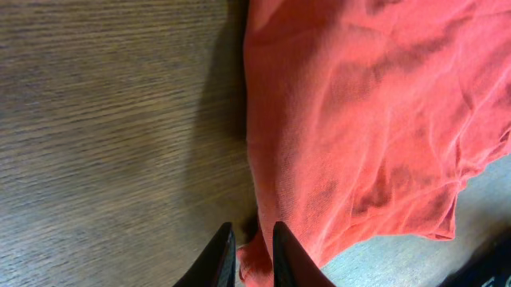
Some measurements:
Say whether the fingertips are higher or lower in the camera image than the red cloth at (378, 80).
lower

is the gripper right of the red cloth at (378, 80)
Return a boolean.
false

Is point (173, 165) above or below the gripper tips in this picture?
above

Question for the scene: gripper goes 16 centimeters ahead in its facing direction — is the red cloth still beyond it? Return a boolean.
false

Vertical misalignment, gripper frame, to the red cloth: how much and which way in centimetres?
up 4 centimeters

